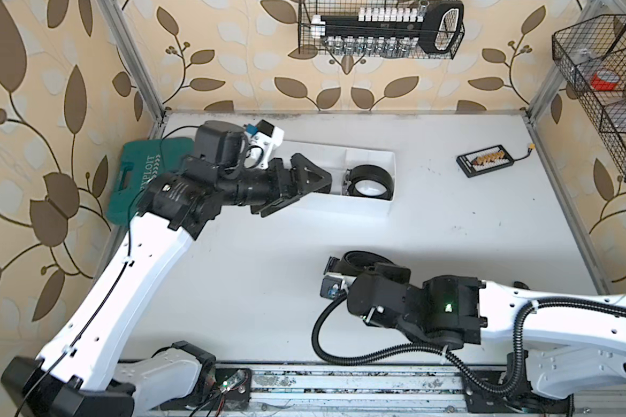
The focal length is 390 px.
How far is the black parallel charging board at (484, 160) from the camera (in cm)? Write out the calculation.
Endpoints: (460, 167), (509, 154)
Actual size: about 14.6 cm
Size in pixels = sqrt((509 - 460)^2 + (167 - 154)^2) = 51 px
Depth = focal length * actual size / size in pixels = 390 * 14.6 / 51 = 111.6 cm
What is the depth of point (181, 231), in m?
0.463
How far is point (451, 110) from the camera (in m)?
1.263
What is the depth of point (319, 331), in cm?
55.9
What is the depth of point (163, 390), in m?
0.564
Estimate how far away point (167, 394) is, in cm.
57.9
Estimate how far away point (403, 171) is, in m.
1.106
